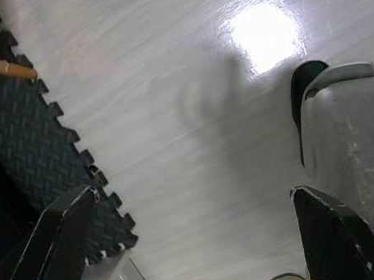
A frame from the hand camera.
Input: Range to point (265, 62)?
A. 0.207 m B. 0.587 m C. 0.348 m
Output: B
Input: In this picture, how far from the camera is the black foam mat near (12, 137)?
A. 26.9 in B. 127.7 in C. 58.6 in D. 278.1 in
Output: A
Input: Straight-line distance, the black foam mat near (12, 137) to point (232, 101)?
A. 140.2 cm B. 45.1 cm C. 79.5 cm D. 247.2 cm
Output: B
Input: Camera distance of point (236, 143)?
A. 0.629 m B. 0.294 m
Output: A
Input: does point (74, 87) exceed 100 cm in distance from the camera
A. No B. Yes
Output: A
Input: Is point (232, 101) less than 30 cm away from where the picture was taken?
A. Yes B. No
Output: B
